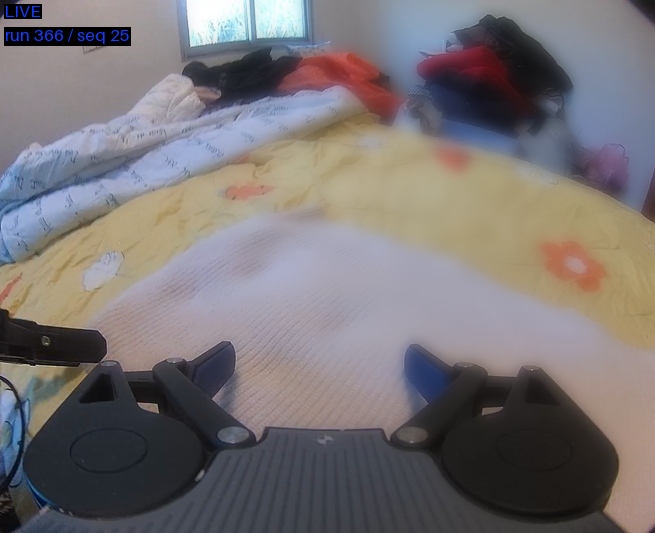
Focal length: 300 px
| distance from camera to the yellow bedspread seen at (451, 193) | 395 millimetres. |
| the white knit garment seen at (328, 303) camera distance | 204 millimetres. |
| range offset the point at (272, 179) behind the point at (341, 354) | 286 millimetres. |
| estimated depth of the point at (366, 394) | 150 millimetres. |
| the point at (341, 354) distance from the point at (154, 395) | 115 millimetres. |
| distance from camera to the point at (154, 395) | 73 millimetres. |
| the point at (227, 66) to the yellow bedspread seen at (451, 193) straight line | 927 millimetres. |
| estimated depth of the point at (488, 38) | 1147 millimetres. |
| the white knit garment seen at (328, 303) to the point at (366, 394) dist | 72 millimetres. |
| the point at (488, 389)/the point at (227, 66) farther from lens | The point at (227, 66). |
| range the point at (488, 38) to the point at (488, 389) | 1955 millimetres. |
